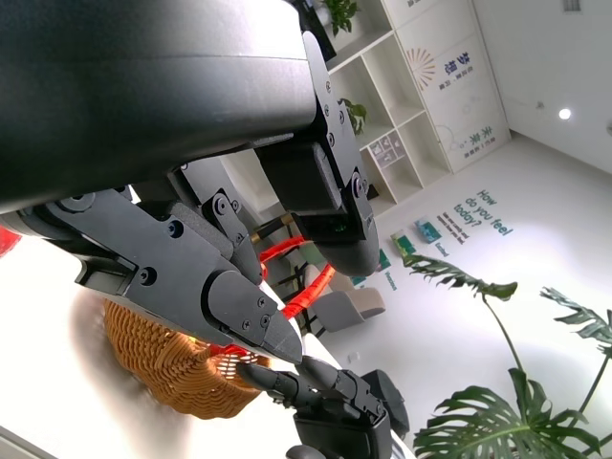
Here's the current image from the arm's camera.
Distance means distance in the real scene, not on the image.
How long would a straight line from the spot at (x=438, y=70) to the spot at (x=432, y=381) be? ~2.75 metres
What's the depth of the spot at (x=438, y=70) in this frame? ~3.56 metres
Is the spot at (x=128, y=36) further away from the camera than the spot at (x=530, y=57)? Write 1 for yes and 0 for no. 0
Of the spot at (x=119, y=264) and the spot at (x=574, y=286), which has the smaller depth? the spot at (x=119, y=264)
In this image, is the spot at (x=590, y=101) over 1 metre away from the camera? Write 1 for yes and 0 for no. 1
